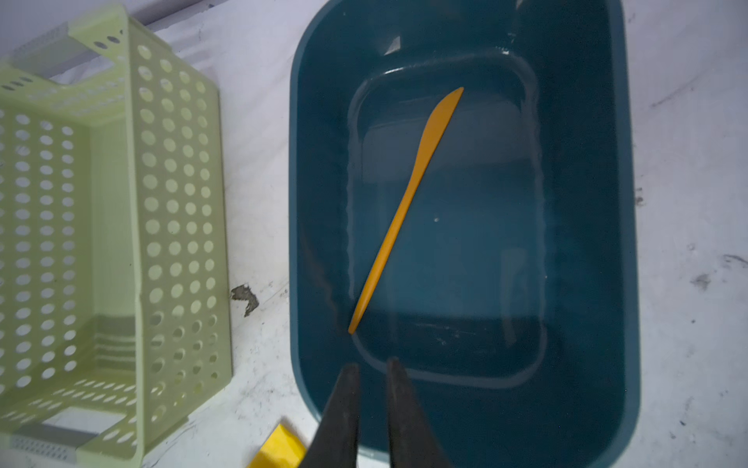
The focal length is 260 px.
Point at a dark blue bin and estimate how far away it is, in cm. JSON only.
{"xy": [502, 311], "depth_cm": 17.7}
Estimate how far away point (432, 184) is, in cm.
19.3
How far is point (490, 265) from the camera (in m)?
0.18
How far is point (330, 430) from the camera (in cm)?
6.5
